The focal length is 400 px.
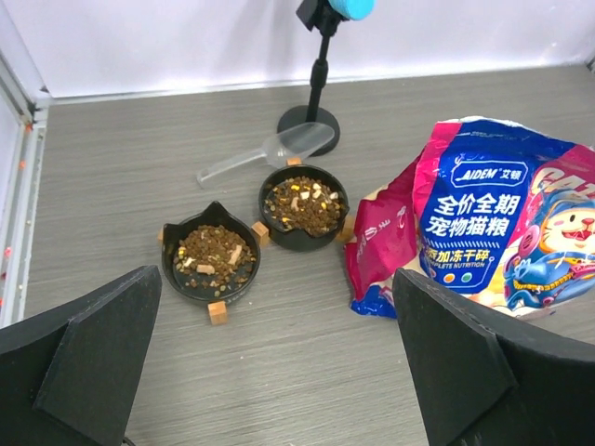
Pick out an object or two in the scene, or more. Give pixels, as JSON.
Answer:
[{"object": "clear plastic scoop", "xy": [270, 153]}, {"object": "blue microphone", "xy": [350, 7]}]

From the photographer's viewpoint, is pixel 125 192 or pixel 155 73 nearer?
pixel 125 192

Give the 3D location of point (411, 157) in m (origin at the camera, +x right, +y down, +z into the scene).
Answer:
(0.199, -0.115, 0.714)

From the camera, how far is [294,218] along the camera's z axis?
57.8cm

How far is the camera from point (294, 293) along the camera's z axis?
1.839 ft

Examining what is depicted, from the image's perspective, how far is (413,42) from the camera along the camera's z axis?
78.6cm

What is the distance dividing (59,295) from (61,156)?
24.3cm

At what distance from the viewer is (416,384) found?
0.416 ft

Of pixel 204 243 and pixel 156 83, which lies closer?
pixel 204 243

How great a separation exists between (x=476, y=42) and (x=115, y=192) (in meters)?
0.747

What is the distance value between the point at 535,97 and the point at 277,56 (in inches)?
21.08

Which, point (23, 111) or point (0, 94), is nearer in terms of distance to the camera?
point (0, 94)

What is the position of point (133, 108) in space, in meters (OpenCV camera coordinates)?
(-0.293, -0.205, 0.705)

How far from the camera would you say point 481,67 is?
86.4 centimetres

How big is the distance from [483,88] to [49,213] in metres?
0.832

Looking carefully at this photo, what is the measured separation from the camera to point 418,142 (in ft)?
2.413

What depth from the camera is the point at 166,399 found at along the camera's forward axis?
1.555 ft

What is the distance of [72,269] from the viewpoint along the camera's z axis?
0.541 metres
